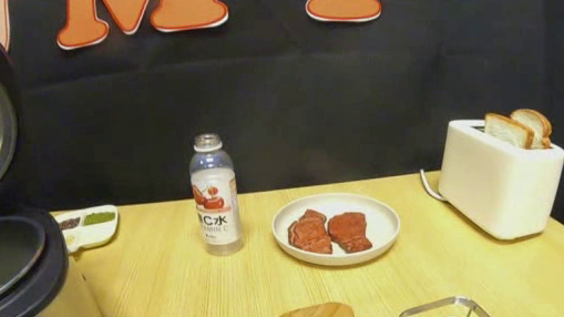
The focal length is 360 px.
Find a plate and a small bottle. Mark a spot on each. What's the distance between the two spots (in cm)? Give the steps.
Plate: at (330, 202), depth ≈ 63.7 cm
Small bottle: at (213, 169), depth ≈ 48.0 cm
Offset in the image plane ≈ 18.8 cm
Depth offset = 63.7 - 48.0 = 15.7 cm
Straight-line distance = sqrt(offset in the image plane^2 + depth offset^2) = sqrt(18.8^2 + 15.7^2) = 24.5 cm
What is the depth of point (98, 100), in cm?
64.4
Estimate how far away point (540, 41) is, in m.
0.714
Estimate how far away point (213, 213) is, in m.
0.496
